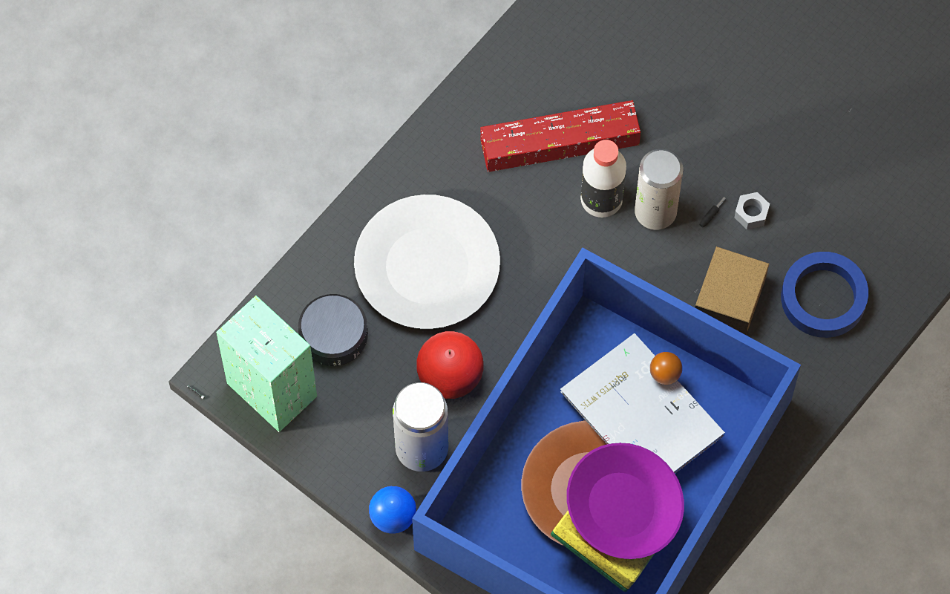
Q1. Report the depth value at the box seen at (732, 288). In feet, please. Roughly is fine. Tell me briefly.
A1. That's 12 feet.

Q2. Depth estimate for pixel (893, 105), please. In feet, please. Roughly is fine. Tell me briefly.
A2. Approximately 13 feet.

Q3. What's the camera's distance to the jar seen at (421, 427)? In feet, please. Roughly is fine. Tell me briefly.
A3. I'd estimate 12 feet.

